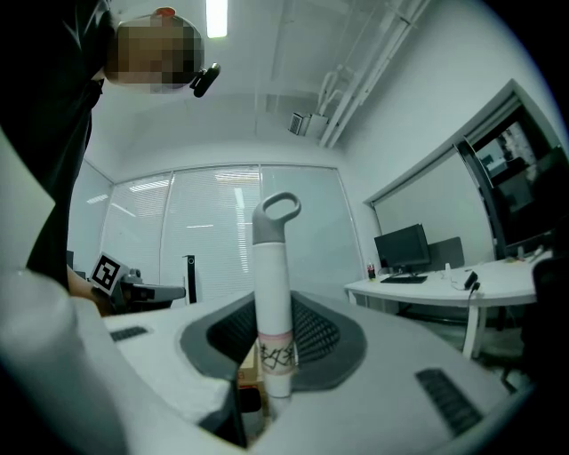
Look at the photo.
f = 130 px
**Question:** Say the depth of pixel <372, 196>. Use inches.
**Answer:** Somewhere near 62.1 in.

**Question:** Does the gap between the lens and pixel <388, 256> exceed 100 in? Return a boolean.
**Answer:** false

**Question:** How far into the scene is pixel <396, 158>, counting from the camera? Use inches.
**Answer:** Depth: 43.5 in.

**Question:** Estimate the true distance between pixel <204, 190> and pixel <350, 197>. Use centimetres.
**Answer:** roughly 186.4 cm

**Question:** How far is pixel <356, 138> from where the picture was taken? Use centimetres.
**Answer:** Depth: 162.4 cm.

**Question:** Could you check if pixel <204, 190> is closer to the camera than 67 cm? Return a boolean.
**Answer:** false

